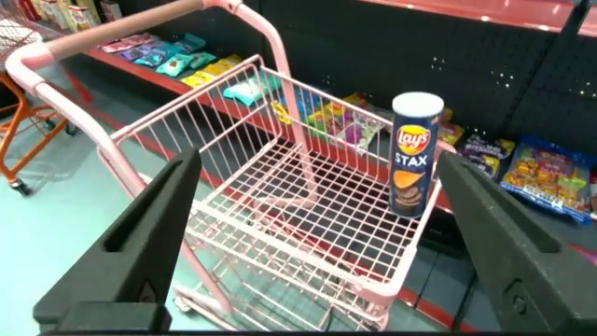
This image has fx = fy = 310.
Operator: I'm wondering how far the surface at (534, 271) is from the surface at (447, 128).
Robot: 87.7cm
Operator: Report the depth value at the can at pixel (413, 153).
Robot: 44.1cm
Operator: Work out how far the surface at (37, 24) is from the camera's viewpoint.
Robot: 176.3cm
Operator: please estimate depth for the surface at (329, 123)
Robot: 87.0cm
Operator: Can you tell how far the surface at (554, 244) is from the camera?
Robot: 8.0cm
